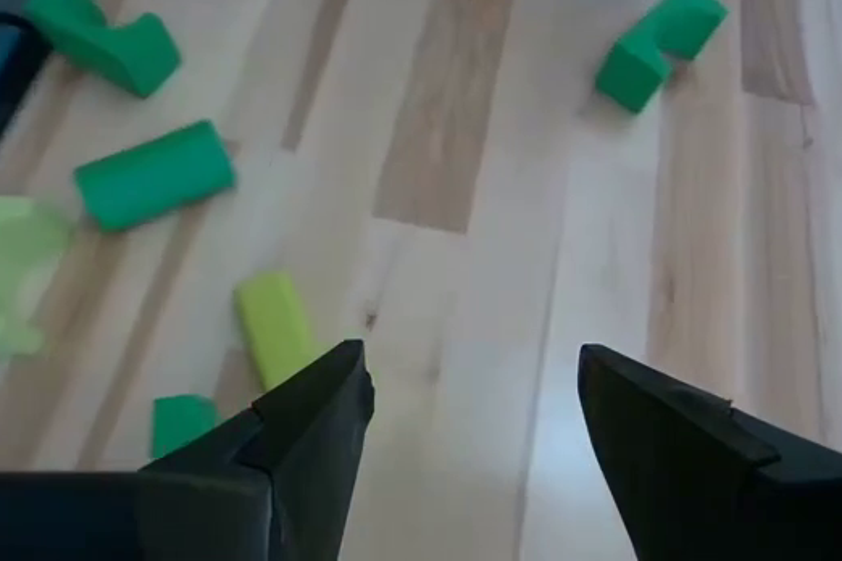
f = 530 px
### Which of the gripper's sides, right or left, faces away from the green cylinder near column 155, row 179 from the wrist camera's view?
right

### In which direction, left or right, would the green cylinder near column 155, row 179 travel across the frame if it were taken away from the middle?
left

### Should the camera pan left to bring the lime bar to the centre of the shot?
yes

